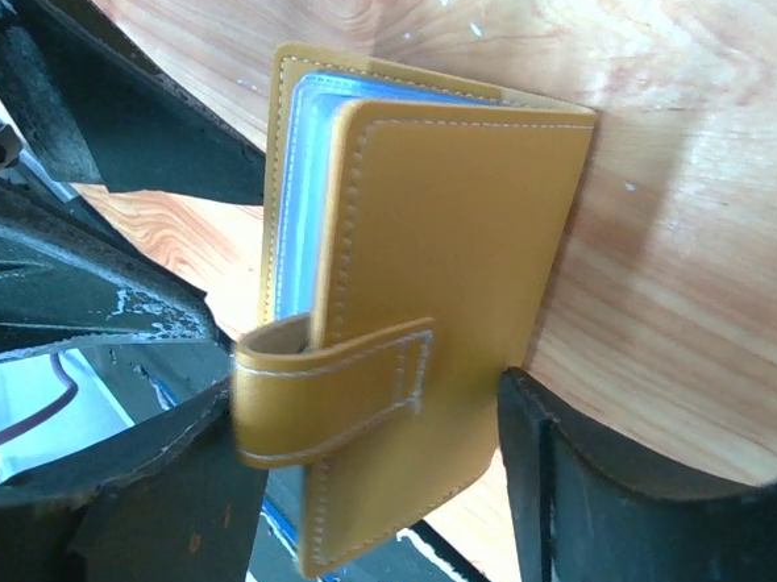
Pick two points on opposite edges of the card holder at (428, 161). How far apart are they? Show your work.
Physical size ≈ 12.4 cm
Edges: (327, 571), (438, 73)
Size in pixels = √((438 - 327)² + (571 - 73)²) = 510 px
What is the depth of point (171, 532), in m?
0.085
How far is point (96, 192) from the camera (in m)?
0.353
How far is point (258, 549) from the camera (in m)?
0.297
